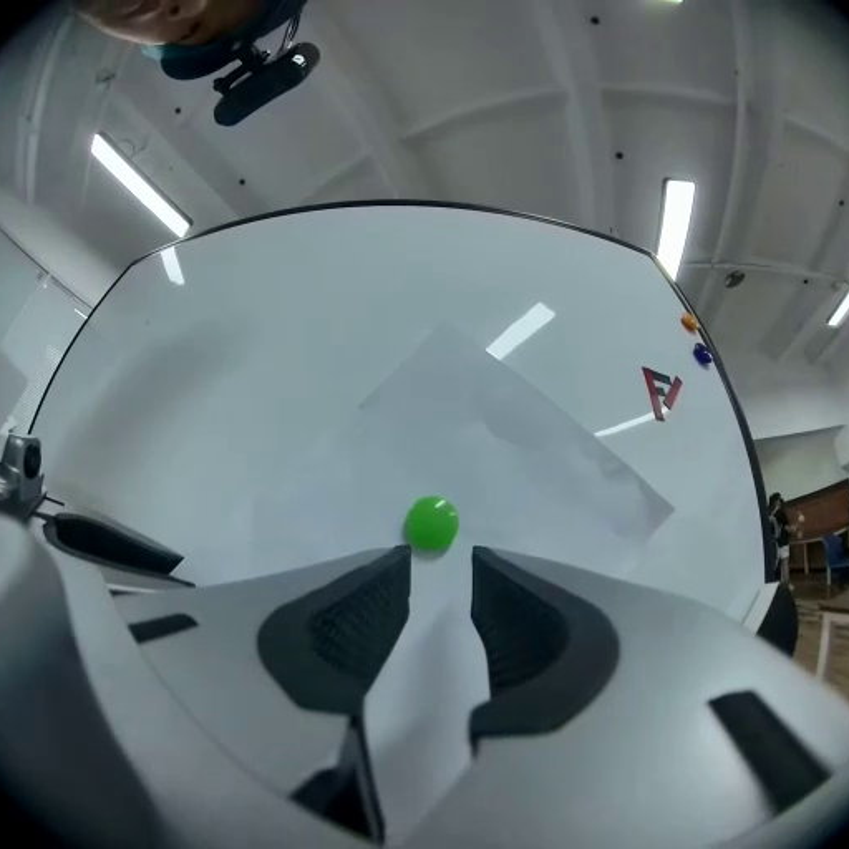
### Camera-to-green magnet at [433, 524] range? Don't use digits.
Fourteen centimetres.

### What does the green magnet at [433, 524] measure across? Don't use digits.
Three centimetres.

